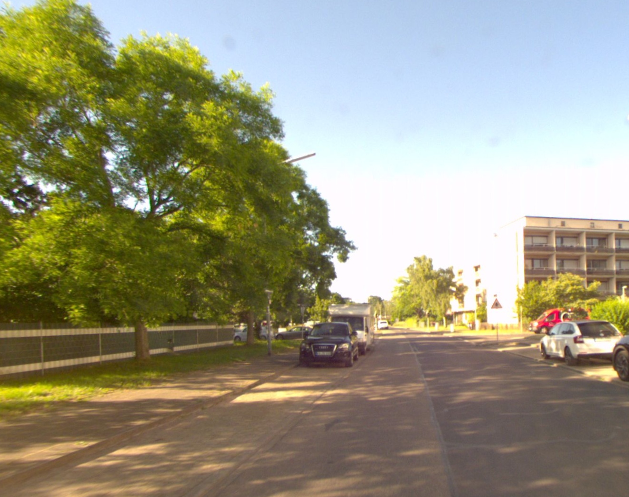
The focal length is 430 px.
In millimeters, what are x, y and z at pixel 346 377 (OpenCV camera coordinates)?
(1042, 4021, 13260)

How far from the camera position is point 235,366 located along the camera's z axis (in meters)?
16.1

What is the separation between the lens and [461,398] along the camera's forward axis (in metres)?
8.35

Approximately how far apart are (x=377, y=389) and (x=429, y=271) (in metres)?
59.5

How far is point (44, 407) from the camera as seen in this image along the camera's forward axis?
9031 mm

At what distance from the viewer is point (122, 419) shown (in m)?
7.86

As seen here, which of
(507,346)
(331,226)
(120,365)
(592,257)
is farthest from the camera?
(592,257)

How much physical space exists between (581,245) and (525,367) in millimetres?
43209

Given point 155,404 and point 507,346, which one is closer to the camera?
point 155,404

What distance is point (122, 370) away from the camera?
48.9 feet

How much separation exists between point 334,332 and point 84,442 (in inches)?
483

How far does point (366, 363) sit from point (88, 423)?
11.3 meters

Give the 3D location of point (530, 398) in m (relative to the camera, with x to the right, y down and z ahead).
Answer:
(4.42, 3.02, 7.82)

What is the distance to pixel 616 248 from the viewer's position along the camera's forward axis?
47.2 metres

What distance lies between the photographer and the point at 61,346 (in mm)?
15722

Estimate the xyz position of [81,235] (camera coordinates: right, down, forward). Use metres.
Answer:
(-4.90, -0.15, 11.17)

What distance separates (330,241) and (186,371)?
1177cm

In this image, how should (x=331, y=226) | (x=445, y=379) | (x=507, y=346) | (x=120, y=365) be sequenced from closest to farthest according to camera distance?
(x=445, y=379), (x=120, y=365), (x=507, y=346), (x=331, y=226)

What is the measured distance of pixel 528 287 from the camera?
138 feet

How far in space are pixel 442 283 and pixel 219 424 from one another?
6289 cm

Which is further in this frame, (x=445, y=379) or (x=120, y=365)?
(x=120, y=365)

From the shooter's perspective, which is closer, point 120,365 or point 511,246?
point 120,365

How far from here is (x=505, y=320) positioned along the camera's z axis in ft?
164
